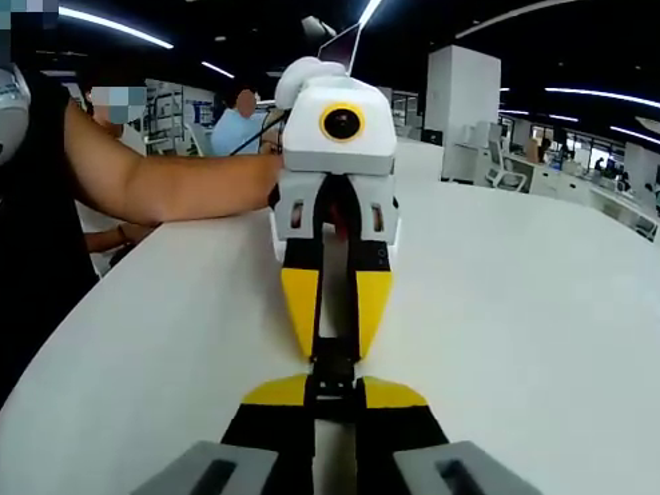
i need the depth for the spot at pixel (545,159)
Answer:
Around 2710 millimeters.
Tell me the distance from the viewpoint to the spot at pixel (527,183).
Answer:
Around 2492 millimeters.
Estimate the distance between the camera and the spot at pixel (319,286).
Answer:
Around 155 millimeters.
